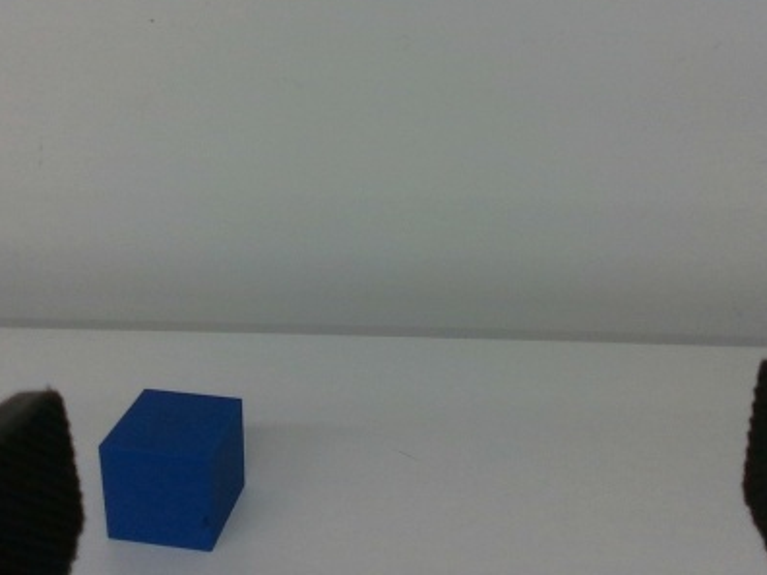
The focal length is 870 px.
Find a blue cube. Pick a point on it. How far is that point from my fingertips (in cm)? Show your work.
Where the fingertips would meet: at (424, 467), depth ≈ 11.9 cm
Blue cube: at (175, 446), depth ≈ 40.3 cm
Ahead = object depth − fingertip depth = 40.3 − 11.9 = 28.4 cm
Right of the fingertips ≈ -9.7 cm
Down from the fingertips ≈ 6.7 cm
Total distance = √(ahead² + right² + down²) = √(28.4² + (-9.7)² + 6.7²) = 30.7 cm
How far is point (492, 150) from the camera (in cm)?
60.6
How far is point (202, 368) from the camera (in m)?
0.565
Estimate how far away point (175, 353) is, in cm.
58.4
